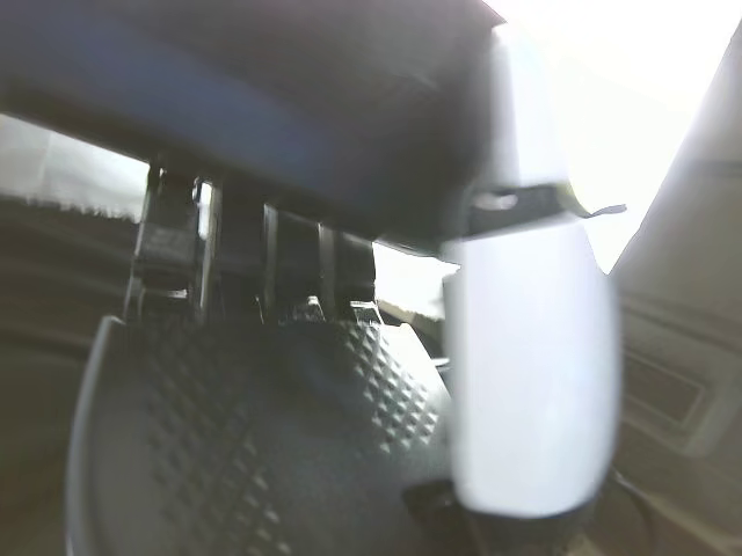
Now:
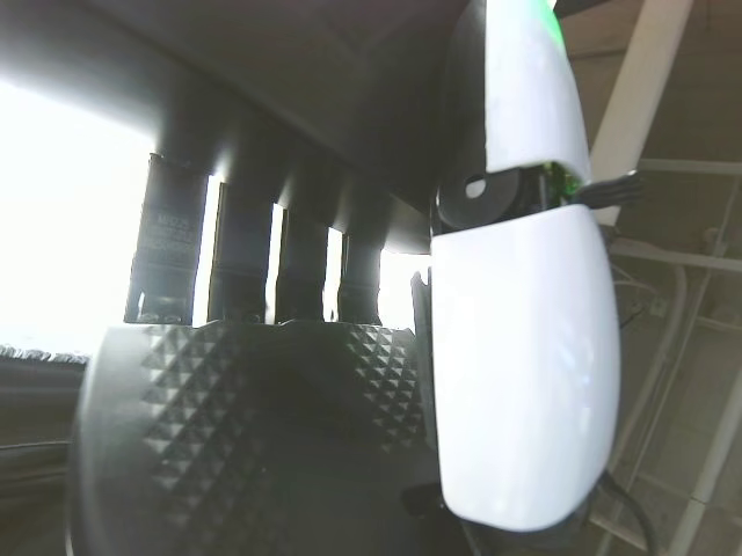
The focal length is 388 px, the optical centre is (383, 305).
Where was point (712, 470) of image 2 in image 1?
out of view
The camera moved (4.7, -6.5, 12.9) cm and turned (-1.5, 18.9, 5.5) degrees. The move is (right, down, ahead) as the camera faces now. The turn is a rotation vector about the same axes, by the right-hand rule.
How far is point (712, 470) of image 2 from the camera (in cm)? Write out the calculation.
Same point in image 1: out of view, so can't triangulate
Estimated depth ≈ 156.1 cm
